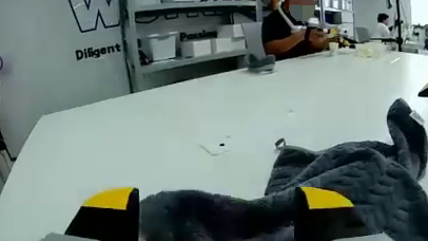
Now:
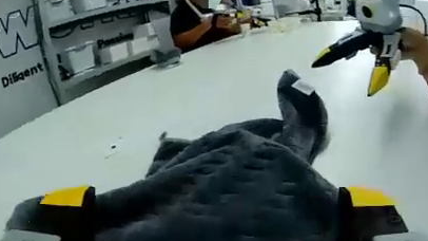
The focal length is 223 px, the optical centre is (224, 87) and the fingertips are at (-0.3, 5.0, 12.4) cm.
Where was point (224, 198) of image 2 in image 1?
[364, 208]
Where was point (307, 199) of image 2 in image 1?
[420, 217]
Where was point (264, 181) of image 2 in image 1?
[392, 197]
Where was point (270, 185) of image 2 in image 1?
[395, 201]
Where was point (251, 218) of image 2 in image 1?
[382, 228]
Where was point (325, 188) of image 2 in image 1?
out of view
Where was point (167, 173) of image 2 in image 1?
[316, 181]
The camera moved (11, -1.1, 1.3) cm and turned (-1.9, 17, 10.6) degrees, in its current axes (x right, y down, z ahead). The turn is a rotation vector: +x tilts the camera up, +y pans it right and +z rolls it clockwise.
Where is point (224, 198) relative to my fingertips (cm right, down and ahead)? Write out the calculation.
Match in image 1: (364, 208)
Lens distortion: too large to triangulate
Estimated depth: about 20.2 cm
Right of the camera: about -0.1 cm
Down from the camera: about 11.0 cm
From the fingertips = (right, down, depth) - fingertips = (-0.1, 11.0, 20.2) - (-0.3, 5.0, 12.4) = (0.2, 6.0, 7.8) cm
Would the fingertips close on that exact spot? no
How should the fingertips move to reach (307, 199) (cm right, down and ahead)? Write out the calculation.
Match in image 1: (420, 217)
Lens distortion: too large to triangulate
Estimated depth: about 19.4 cm
Right of the camera: about 8.4 cm
Down from the camera: about 11.3 cm
From the fingertips = (right, down, depth) - fingertips = (8.4, 11.3, 19.4) - (-0.3, 5.0, 12.4) = (8.7, 6.3, 7.0) cm
Would the fingertips close on that exact spot? no
